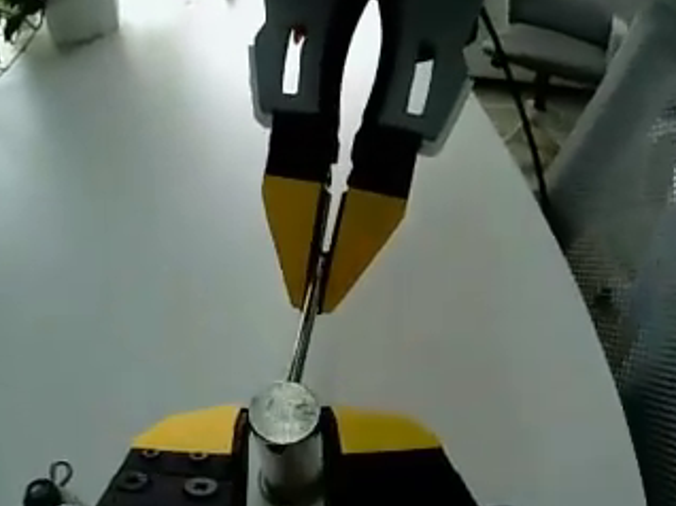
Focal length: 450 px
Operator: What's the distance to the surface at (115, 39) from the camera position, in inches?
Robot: Depth: 23.7 inches.
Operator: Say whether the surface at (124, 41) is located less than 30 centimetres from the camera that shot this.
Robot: No
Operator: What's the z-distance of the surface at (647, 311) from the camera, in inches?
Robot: Depth: 8.4 inches.
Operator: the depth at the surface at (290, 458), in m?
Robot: Around 0.119 metres.
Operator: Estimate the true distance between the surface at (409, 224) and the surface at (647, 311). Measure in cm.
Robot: About 15.7 centimetres, straight-line.
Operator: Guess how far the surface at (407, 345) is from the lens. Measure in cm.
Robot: About 21.0 centimetres from the camera.
